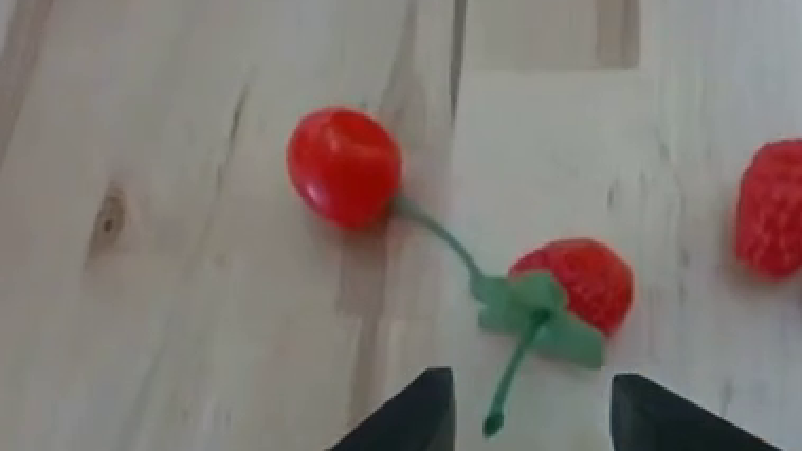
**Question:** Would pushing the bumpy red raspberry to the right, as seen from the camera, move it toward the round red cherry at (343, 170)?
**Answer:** No

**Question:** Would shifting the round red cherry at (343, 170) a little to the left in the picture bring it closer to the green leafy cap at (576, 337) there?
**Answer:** No

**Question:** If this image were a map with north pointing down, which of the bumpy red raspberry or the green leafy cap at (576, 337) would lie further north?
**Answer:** The green leafy cap

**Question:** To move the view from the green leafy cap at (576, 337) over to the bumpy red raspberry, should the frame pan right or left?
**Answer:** Right

